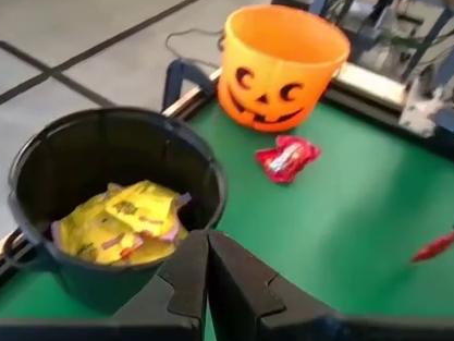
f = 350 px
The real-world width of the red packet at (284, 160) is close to 7.3 centimeters.
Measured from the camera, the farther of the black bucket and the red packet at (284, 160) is the red packet.
